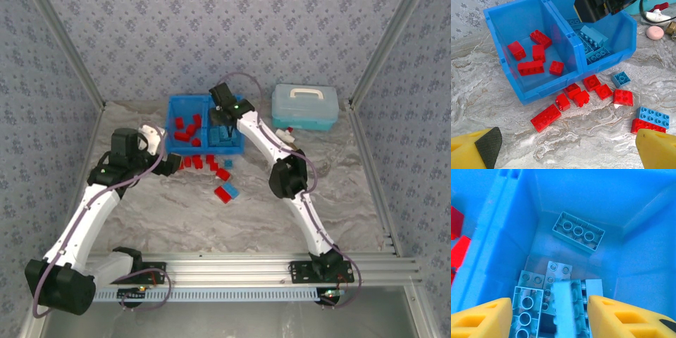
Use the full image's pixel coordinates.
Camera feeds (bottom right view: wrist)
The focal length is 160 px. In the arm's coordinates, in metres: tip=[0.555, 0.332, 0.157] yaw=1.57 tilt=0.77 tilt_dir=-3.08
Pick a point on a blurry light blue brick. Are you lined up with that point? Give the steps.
Blurry light blue brick: pixel (563, 317)
Going straight down, the gripper lands at: (553, 301)
Offset right in the picture ≈ 0.009 m
Offset up in the picture ≈ -0.015 m
Picture right, in the arm's axes = (cos(yaw), sin(yaw)) = (cos(1.57), sin(1.57)) = (0.001, 1.000)
Picture up, in the arm's axes = (-sin(yaw), cos(yaw)) = (-1.000, 0.001)
Move = offset right × picture right + offset up × picture up = 0.009 × (0.001, 1.000) + (-0.015) × (-1.000, 0.001) = (0.015, 0.009) m
New position = tip + move = (0.555, 0.332) + (0.015, 0.009) = (0.570, 0.341) m
Distance to move = √(0.015² + 0.009²) = 0.017 m
Lined up (within 0.02 m)? 0.017 < 0.02, so yes
